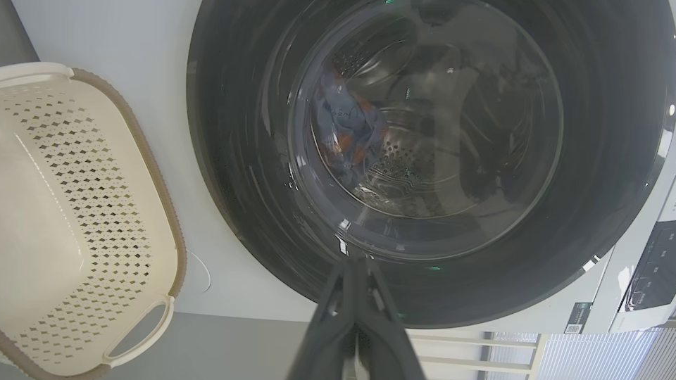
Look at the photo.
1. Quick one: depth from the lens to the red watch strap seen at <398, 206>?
no red watch strap in this image
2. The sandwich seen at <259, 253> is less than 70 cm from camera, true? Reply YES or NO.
not found
